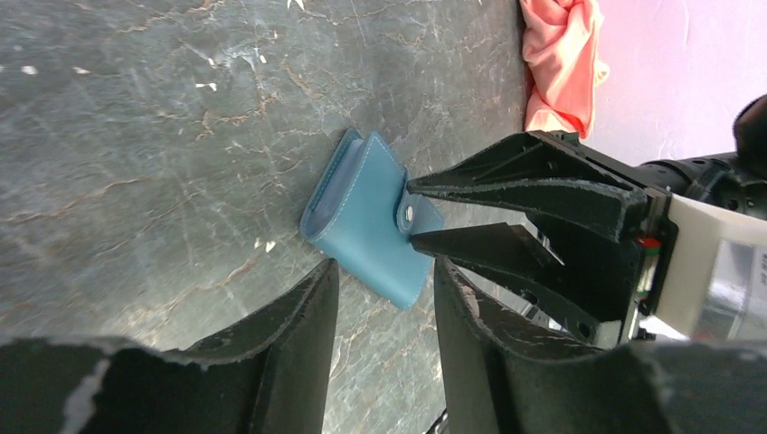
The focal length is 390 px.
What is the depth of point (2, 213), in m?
0.119
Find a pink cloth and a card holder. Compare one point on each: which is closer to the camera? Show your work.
Pink cloth: at (563, 22), depth ≈ 43.6 cm
Card holder: at (363, 217), depth ≈ 21.8 cm
Compare the depths: 21.8 < 43.6
Closer to the camera: card holder
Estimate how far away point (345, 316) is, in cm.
24.7
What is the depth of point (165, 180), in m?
0.156
